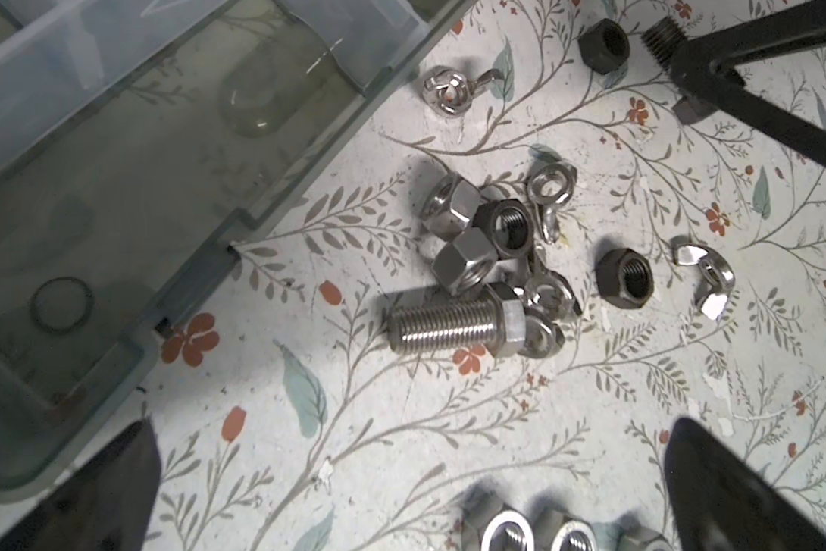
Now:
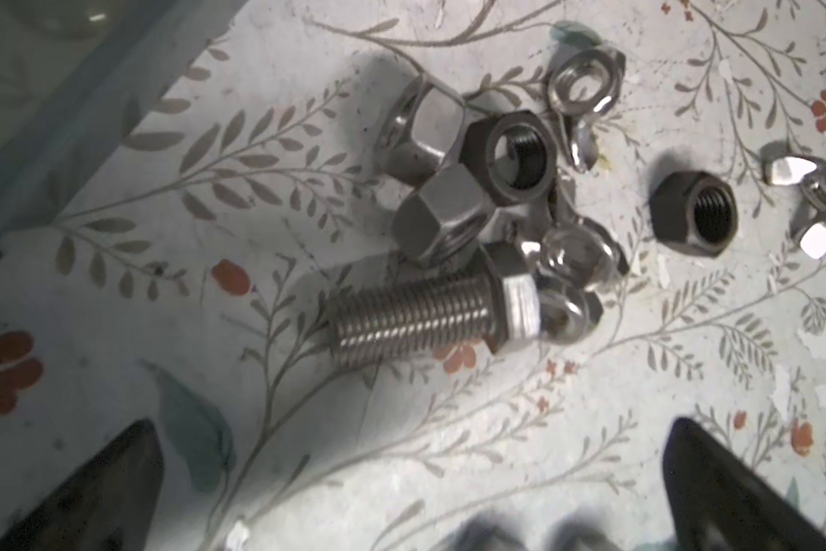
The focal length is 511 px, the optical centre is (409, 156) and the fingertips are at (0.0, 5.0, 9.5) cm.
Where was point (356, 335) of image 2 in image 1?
[411, 333]
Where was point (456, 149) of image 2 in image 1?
[472, 220]
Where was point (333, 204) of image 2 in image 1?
[392, 251]
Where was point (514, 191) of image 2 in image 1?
[507, 250]
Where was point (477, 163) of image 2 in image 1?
[486, 228]
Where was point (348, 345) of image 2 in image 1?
[406, 340]
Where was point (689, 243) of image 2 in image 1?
[621, 297]
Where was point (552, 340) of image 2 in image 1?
[531, 356]
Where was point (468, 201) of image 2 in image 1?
[483, 249]
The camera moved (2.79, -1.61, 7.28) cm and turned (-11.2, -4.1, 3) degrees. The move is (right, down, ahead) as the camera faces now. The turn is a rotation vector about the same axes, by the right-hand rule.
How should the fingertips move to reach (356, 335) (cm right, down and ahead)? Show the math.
Match in image 1: (411, 333)
Lens distortion: small
Corrected for the turn = (411, 333) rotated by (11.2, 4.1, -3) degrees = (453, 226)
Parallax in y = 226 - 335 = -109 px
Pixels from centre = 226 - 156 = 70 px
Depth = (focal length × move down - pixels from centre × move ahead) / parallax = (511 × (-1.61) - 70 × 7.28) / (-109) = (-822.71 - 509.6) / (-109) = -1332.31 / (-109) = 12.2 cm
Right of the camera ≈ -1.3 cm
Down from the camera ≈ 4.0 cm
Offset = (right, down, depth) - fingertips = (-1.3, 4.0, 12.2) - (0.0, 5.0, 9.5) = (-1.3, -1.0, 2.7) cm
Between the fingers? no
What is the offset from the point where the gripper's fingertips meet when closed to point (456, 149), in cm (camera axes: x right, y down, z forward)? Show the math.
Match in image 1: (472, 220)
Lens distortion: small
Corrected for the turn = (472, 220) rotated by (11.2, 4.1, -3) degrees = (510, 116)
Parallax in x = 510 - 456 = 54 px
Pixels from centre = 510 - 409 = 101 px
Depth = (focal length × move right - pixels from centre × move ahead) / parallax = (511 × 2.79 - 101 × 7.28) / 54 = (1425.69 - 735.28) / 54 = 690.41 / 54 = 12.8 cm
Right of the camera = (x - centre x) × depth / focal length = (456 - 409) × 12.8 / 511 = 1.2 cm
Down from the camera = (y - centre y) × depth / focal length = (149 - 156) × 12.8 / 511 = -0.2 cm
Offset = (right, down, depth) - fingertips = (1.2, -0.2, 12.8) - (0.0, 5.0, 9.5) = (1.2, -5.2, 3.3) cm
Between the fingers? no
